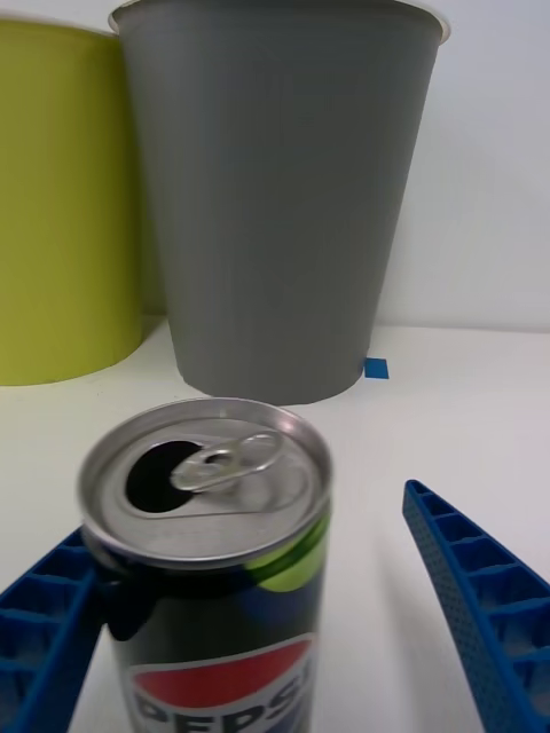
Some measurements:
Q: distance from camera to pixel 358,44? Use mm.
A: 211 mm.
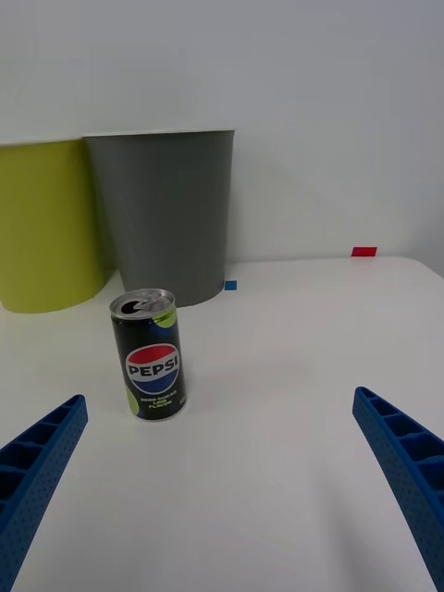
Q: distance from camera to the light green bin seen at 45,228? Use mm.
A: 477 mm.
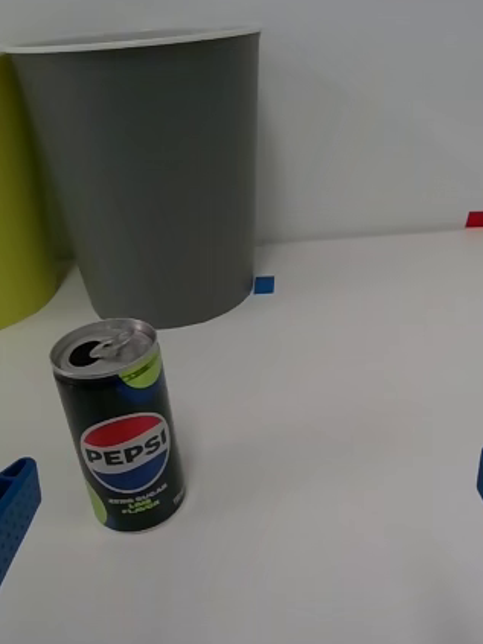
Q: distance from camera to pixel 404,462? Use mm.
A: 350 mm.
